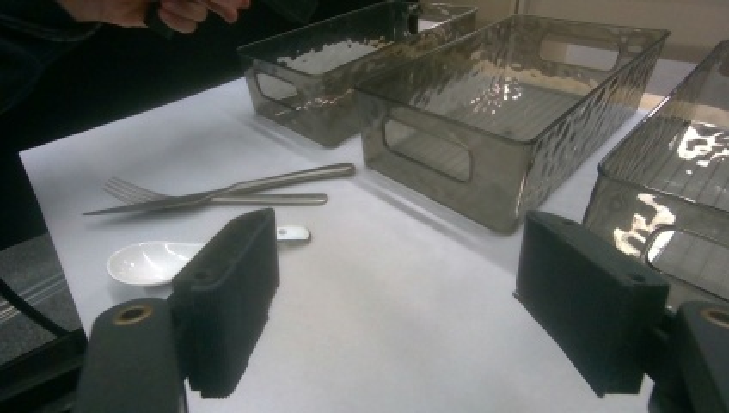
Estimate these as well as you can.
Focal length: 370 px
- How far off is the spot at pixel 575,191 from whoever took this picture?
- about 29.3 centimetres
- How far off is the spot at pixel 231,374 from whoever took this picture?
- about 7.0 centimetres
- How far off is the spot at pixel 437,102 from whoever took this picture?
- about 38.7 centimetres
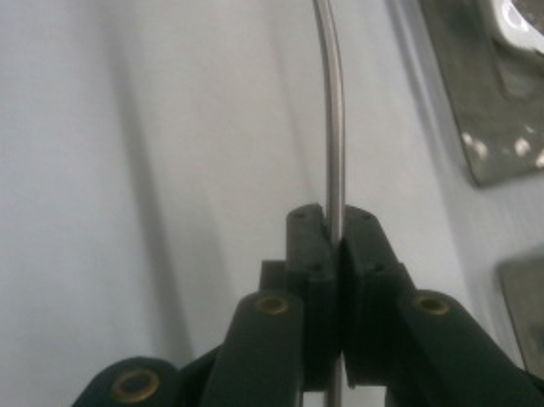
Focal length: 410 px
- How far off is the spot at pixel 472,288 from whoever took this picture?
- about 19.5 centimetres
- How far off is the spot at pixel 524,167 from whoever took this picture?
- about 18.8 centimetres
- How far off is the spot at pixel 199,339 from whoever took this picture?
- about 12.7 centimetres
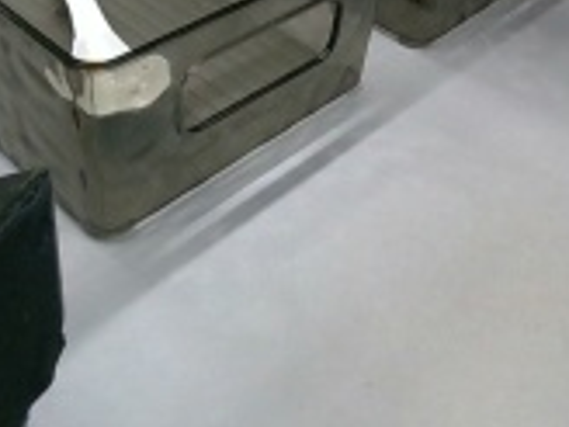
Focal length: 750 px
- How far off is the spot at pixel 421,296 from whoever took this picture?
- about 26.2 centimetres
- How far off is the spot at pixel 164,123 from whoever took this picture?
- about 24.6 centimetres
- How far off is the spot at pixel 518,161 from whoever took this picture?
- about 31.8 centimetres
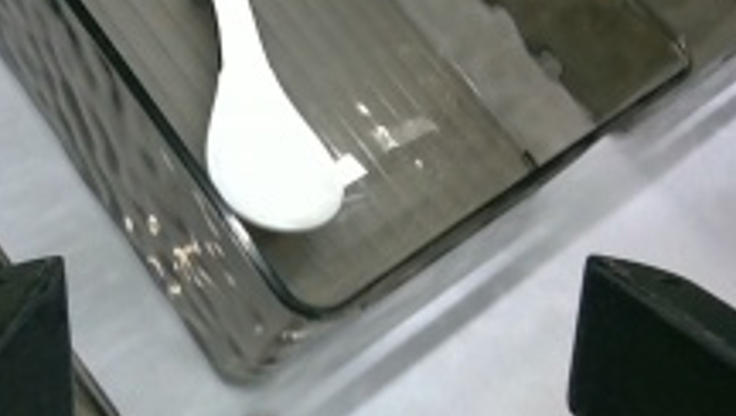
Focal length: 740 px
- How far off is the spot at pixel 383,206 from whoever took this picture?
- about 26.1 centimetres
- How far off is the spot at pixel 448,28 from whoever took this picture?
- about 29.4 centimetres
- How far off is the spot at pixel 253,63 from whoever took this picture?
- about 25.1 centimetres
